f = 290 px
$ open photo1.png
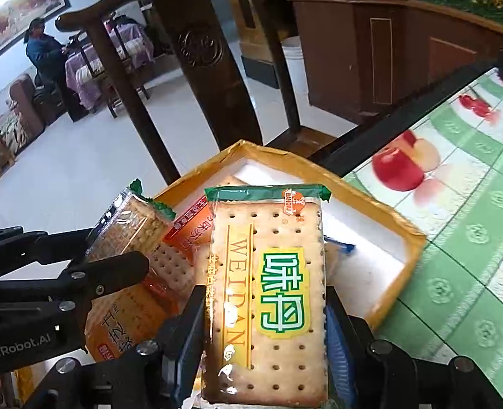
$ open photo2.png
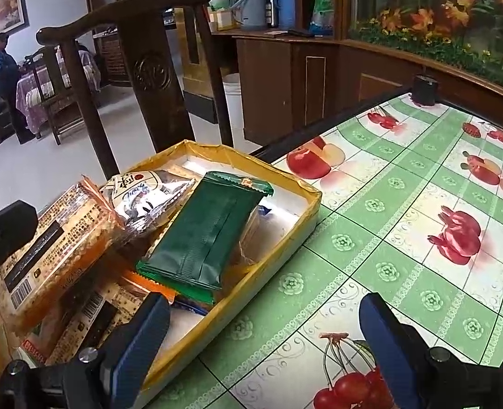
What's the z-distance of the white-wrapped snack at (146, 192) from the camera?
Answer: 18.8 cm
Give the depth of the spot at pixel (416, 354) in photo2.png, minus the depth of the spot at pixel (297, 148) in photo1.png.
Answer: -64.9 cm
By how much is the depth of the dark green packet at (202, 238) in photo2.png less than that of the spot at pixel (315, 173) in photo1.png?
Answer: 3.3 cm
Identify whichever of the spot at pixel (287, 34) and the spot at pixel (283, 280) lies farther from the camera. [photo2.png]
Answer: The spot at pixel (287, 34)
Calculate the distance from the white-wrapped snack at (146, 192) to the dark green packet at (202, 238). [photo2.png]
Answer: 5.5 cm
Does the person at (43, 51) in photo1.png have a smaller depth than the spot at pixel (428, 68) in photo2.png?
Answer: No
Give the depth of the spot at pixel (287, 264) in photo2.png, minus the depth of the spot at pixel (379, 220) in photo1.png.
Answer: 6.9 cm
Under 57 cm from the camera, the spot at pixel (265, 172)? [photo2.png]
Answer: Yes
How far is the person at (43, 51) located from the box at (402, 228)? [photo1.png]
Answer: 375.7 cm
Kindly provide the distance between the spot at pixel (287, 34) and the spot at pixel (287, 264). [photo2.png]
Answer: 142.2 cm
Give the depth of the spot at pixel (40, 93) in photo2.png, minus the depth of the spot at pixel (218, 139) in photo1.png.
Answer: 137.0 cm
